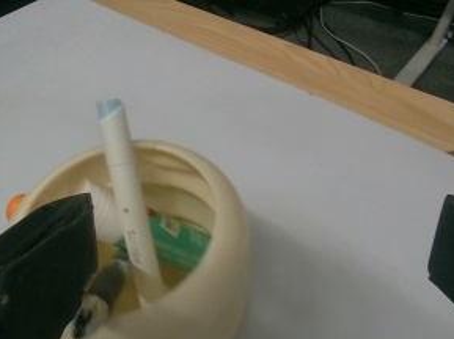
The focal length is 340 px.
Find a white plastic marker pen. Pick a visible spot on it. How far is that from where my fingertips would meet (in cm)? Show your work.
Where the fingertips would meet: pixel (254, 208), depth ≈ 11.2 cm
White plastic marker pen: pixel (118, 145), depth ≈ 14.1 cm
Ahead = object depth - fingertip depth = 14.1 - 11.2 = 2.9 cm
Right of the fingertips ≈ -5.4 cm
Down from the fingertips ≈ -2.4 cm
Straight-line distance = √(ahead² + right² + down²) = √(2.9² + (-5.4)² + (-2.4)²) = 6.6 cm
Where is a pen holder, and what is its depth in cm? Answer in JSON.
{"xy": [168, 338], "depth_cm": 11.6}
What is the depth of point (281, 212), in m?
0.249
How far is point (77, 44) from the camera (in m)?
0.393
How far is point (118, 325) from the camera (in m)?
0.111
